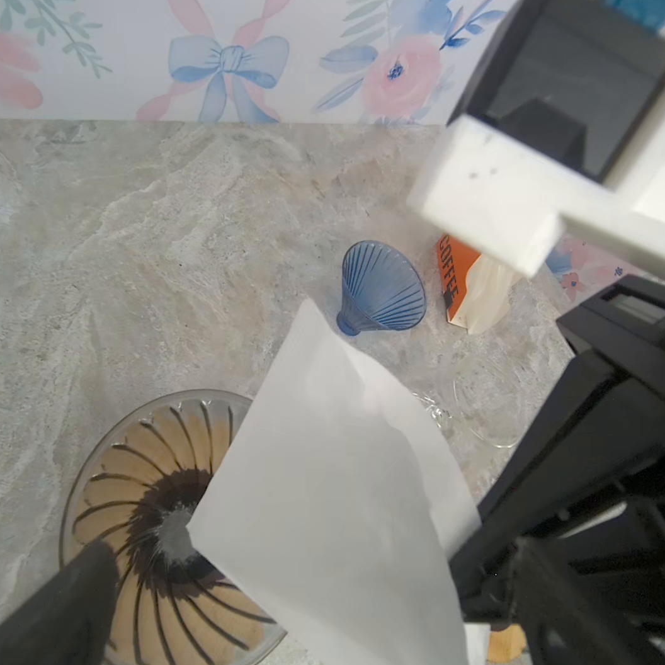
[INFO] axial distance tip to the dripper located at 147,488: 4in.
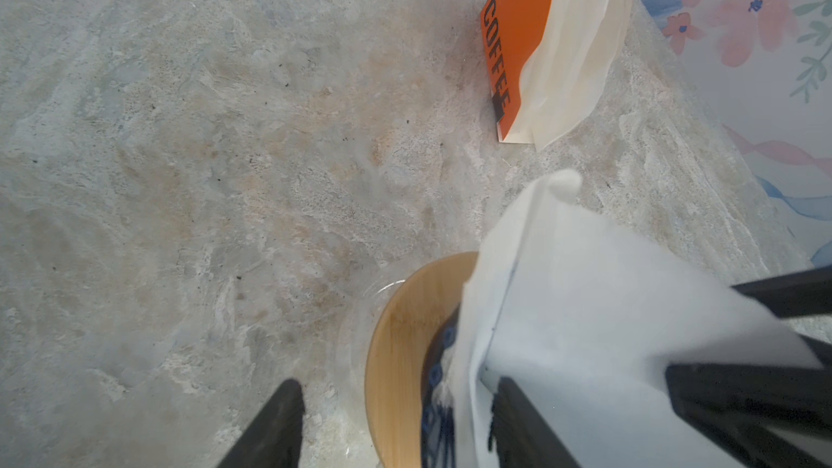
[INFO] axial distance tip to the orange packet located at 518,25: 10in.
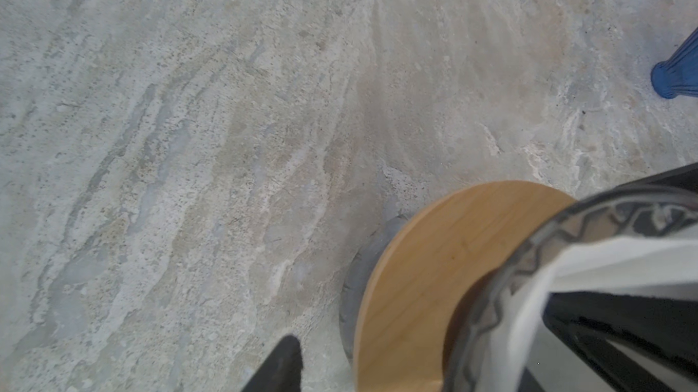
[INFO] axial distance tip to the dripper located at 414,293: 1in.
